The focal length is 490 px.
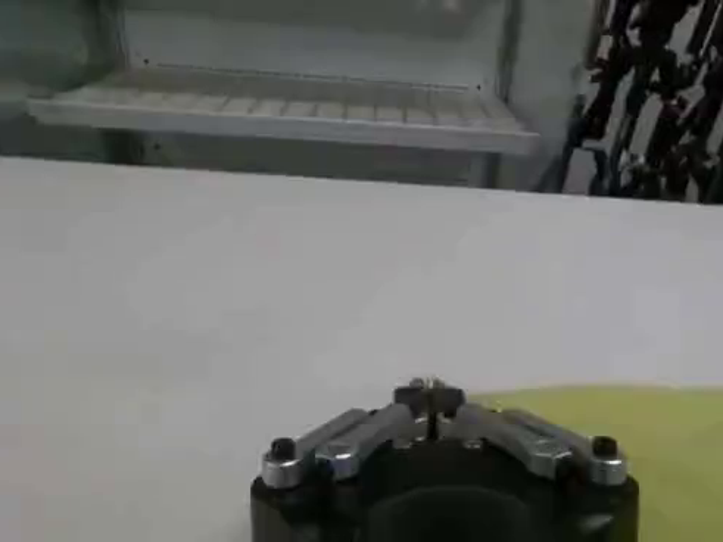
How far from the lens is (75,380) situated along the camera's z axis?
0.230m

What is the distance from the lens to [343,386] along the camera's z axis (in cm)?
23.2

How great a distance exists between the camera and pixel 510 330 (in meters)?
0.274

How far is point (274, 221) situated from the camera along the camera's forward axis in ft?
1.243

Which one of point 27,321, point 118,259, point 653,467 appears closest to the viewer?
point 653,467

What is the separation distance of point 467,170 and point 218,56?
0.660 metres

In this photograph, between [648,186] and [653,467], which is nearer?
[653,467]

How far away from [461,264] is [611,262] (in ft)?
0.385

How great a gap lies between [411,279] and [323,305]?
0.210 ft

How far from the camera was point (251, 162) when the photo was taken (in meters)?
1.254

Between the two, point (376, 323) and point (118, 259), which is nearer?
point (376, 323)

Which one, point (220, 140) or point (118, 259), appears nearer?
point (118, 259)

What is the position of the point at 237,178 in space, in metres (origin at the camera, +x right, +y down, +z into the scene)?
(-0.110, -0.083, 0.448)

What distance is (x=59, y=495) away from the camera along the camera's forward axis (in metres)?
0.181

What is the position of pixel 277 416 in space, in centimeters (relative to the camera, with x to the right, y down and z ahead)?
(-3.6, 6.3, 21.5)

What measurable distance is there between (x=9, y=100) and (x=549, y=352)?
3.186ft

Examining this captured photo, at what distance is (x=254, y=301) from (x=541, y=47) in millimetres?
839

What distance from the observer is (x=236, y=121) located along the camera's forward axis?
0.889 m

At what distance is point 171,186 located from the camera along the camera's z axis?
1.394 feet

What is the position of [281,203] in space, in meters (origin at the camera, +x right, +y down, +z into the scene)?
(-0.065, -0.055, 0.408)

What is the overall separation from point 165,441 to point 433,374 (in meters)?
0.123

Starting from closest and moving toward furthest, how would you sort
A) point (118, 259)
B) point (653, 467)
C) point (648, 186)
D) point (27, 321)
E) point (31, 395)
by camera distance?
point (653, 467) < point (31, 395) < point (27, 321) < point (118, 259) < point (648, 186)

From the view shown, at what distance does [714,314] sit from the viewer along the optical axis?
29.6 cm
